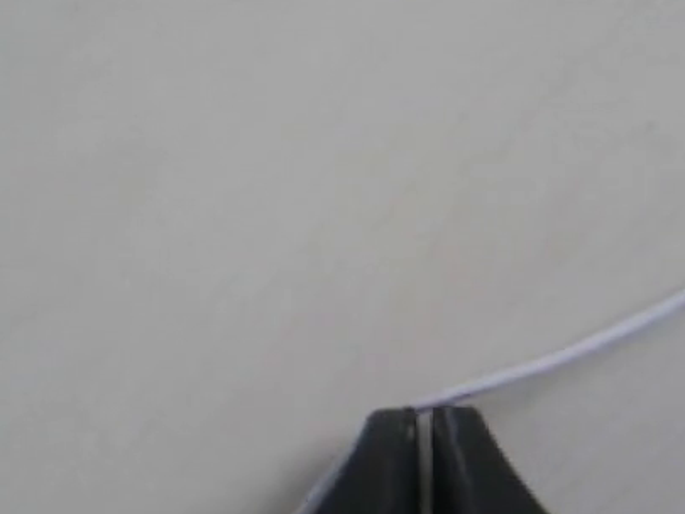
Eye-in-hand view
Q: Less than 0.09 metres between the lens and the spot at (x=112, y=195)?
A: no
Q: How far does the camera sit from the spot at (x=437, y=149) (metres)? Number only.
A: 0.126
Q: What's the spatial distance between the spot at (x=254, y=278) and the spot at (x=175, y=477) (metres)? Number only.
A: 0.035
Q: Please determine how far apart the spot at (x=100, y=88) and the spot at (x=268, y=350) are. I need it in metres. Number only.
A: 0.050
